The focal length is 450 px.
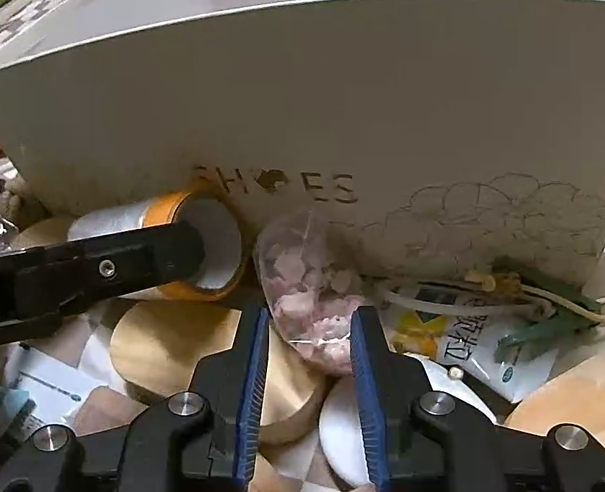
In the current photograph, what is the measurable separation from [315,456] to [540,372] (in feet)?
0.277

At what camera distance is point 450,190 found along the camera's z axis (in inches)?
5.26

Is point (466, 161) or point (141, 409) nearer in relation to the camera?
point (466, 161)

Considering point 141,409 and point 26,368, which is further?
point 26,368

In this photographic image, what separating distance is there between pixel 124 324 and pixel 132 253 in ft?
0.195

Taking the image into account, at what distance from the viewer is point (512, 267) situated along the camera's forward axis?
0.150m

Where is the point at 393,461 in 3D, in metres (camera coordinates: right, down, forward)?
(0.016, 0.038, 0.071)

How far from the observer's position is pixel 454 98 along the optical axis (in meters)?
0.108

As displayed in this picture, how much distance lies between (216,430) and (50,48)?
27.2cm

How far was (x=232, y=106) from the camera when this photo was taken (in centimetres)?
13.6

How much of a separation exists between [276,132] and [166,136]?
4.7 centimetres

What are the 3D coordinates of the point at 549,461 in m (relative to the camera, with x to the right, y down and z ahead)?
(0.043, 0.039, 0.064)

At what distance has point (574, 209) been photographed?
0.121m

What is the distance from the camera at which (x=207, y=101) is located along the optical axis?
0.138m

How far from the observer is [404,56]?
105mm

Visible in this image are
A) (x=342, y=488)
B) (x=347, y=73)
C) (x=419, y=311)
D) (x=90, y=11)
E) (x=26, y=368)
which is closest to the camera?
(x=347, y=73)

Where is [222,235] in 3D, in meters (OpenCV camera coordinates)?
(-0.031, -0.004, 0.172)

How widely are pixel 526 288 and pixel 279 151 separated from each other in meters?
0.099

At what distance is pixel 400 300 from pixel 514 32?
0.355ft

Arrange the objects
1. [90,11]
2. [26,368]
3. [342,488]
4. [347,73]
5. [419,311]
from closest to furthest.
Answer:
[347,73], [342,488], [419,311], [26,368], [90,11]

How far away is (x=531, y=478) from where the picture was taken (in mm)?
65

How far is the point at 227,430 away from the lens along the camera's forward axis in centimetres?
7.9

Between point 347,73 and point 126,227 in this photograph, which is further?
point 126,227
